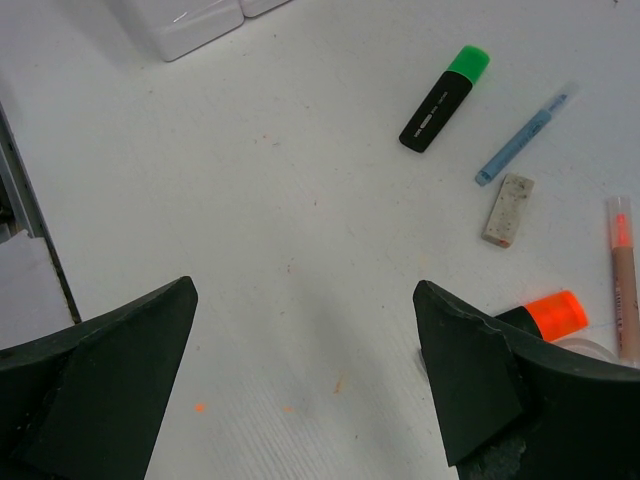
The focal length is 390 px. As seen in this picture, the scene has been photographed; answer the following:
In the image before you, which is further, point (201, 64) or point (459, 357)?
point (201, 64)

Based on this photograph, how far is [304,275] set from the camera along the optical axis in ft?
0.958

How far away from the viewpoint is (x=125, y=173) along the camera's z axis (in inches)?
13.56

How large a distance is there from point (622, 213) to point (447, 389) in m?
0.246

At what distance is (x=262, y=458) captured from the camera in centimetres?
25.2

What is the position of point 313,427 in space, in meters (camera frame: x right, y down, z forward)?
(-0.004, 0.119, 0.255)

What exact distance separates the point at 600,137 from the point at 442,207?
0.137 metres

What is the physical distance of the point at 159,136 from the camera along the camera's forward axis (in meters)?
0.354

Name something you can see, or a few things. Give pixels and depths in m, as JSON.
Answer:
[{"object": "orange-capped highlighter", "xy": [550, 313], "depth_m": 0.248}, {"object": "grey block", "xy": [507, 208], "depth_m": 0.280}, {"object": "pink pen", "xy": [623, 275], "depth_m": 0.258}, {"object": "blue pen", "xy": [521, 141], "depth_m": 0.300}, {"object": "green-capped highlighter", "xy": [444, 98], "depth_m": 0.315}]

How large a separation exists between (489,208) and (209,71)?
0.284 metres

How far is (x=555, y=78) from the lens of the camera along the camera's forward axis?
326 millimetres

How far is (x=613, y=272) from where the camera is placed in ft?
0.873

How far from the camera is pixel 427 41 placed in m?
0.355

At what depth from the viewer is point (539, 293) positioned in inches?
10.53

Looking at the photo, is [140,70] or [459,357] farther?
[140,70]

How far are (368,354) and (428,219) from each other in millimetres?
110

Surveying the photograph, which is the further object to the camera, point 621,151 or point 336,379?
point 621,151

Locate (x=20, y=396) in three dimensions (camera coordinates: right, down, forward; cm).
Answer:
(-4.8, 2.4, 6.2)
